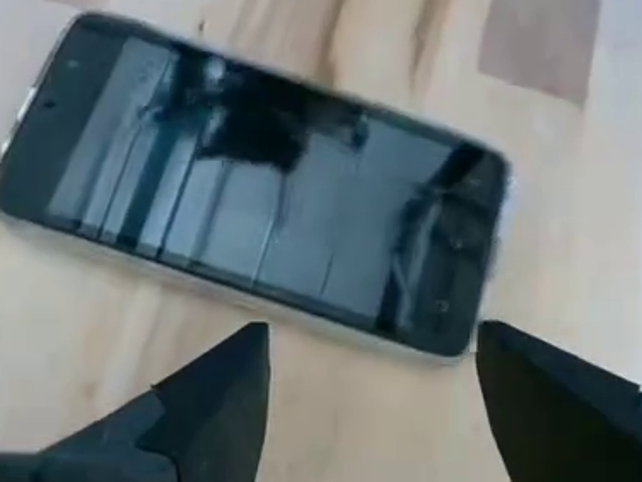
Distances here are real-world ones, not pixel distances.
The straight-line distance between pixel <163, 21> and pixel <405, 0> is 0.10 metres.
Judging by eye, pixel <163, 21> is 0.20 metres from the camera.
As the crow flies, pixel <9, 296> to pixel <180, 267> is 0.05 metres.
